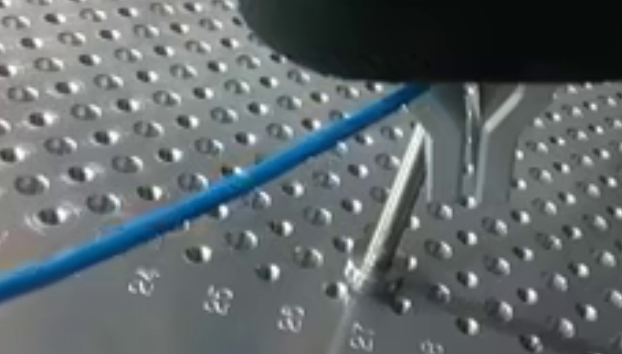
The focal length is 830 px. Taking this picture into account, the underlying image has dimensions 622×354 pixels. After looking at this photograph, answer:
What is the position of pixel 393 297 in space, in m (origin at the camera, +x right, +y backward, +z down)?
(0.024, -0.243, 0.035)

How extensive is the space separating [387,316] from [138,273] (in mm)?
69

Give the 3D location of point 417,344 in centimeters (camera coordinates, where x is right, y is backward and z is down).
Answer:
(3.0, -23.1, 4.6)

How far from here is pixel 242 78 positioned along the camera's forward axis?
0.317 meters

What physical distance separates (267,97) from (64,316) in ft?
0.408

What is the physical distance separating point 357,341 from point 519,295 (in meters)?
0.063

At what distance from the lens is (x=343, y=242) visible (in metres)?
0.259

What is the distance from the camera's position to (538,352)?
0.784 ft

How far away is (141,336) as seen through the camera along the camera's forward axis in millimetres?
213

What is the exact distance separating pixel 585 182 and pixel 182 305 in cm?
17.1

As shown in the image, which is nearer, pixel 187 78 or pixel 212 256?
pixel 212 256

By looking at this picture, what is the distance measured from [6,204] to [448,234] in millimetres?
132

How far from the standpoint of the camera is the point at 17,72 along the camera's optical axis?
287 mm

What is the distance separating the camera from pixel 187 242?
242mm

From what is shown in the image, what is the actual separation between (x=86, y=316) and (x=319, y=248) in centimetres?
7.0

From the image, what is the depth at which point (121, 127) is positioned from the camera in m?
0.277

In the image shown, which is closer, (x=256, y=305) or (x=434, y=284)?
(x=256, y=305)

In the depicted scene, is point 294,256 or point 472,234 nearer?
point 294,256

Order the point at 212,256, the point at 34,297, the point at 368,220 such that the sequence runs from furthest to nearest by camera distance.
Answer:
the point at 368,220 → the point at 212,256 → the point at 34,297

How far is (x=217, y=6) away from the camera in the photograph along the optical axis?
1.178 feet

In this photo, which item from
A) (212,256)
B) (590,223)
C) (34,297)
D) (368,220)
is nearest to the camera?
(34,297)

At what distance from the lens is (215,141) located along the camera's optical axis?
0.282m

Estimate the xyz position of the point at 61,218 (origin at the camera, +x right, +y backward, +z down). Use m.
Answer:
(-0.068, -0.240, 0.011)
